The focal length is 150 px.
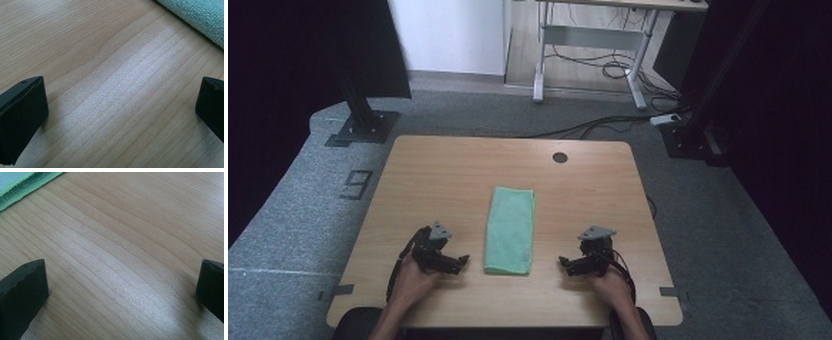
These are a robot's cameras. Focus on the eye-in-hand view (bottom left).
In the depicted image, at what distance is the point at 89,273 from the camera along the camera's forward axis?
0.101 metres

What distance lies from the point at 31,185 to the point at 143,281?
5.00 inches

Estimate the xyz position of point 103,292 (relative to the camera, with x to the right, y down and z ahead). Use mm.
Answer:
(-6, 23, 96)

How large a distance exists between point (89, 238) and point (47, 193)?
63mm

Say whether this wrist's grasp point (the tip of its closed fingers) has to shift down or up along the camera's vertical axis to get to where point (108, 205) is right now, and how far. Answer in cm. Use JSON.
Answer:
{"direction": "up", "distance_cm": 4.9}

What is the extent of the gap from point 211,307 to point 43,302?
0.292ft

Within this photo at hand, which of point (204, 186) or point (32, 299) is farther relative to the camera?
point (204, 186)

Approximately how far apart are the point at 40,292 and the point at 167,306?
7.3 centimetres

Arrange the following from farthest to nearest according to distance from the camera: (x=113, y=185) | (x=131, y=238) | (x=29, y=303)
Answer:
(x=113, y=185) → (x=131, y=238) → (x=29, y=303)

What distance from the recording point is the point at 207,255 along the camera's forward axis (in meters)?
0.109

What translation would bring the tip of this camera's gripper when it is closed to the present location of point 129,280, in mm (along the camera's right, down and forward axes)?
(6, 10, -13)

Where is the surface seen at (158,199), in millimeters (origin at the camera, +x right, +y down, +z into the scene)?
(40, -49, 132)

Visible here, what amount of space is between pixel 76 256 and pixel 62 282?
0.067 feet

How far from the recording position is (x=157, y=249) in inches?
4.33

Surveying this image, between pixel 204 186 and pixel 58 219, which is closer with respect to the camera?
pixel 58 219

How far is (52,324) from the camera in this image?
0.087m

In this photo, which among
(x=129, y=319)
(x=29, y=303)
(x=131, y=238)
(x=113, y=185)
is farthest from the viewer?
(x=113, y=185)

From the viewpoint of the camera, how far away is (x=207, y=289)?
3.03 inches

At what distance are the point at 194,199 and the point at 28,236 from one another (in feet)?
0.461

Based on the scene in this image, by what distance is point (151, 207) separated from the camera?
0.421ft

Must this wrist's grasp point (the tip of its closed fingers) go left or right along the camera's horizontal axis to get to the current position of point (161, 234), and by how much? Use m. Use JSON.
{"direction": "right", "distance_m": 0.032}

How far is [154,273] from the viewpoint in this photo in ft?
0.335

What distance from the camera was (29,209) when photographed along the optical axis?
12.5 cm

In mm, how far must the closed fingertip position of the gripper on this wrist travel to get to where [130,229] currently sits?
29

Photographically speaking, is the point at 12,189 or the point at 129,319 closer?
the point at 129,319

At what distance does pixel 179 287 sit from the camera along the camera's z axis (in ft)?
0.322

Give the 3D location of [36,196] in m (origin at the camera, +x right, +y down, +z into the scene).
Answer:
(-0.067, -0.053, 0.132)
